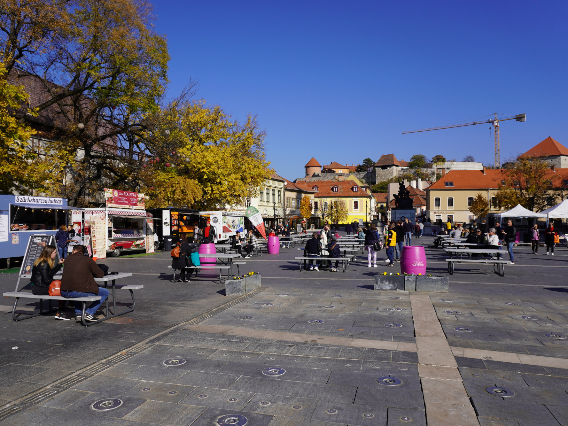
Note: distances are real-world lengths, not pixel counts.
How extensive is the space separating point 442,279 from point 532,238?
1524cm

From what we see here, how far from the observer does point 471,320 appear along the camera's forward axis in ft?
24.5

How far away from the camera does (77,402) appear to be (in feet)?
13.7

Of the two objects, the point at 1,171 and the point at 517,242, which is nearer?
the point at 1,171

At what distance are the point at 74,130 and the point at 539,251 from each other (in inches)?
1118

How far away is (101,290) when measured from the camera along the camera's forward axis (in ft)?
24.9

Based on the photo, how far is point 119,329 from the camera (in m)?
7.01

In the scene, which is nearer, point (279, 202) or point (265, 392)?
point (265, 392)

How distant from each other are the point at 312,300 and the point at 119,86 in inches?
785

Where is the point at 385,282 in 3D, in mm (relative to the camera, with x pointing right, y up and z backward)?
(2601, -1771, -10634)

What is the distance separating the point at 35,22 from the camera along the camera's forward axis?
2040 cm

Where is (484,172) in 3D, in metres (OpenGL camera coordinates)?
(37.67, 7.64, -78.56)

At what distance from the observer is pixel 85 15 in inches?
882

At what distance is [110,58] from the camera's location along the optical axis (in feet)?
74.7

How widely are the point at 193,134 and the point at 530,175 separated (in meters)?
39.2

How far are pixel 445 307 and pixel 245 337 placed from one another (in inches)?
175

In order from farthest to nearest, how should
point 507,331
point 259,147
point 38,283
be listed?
point 259,147 → point 38,283 → point 507,331

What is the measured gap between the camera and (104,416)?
3861 mm

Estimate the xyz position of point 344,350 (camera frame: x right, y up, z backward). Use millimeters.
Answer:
(840, -1924, -5800)

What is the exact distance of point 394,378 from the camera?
4.78 meters

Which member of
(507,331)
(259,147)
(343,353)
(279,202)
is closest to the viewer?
(343,353)

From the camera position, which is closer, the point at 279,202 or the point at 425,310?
the point at 425,310

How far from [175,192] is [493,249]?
2181cm
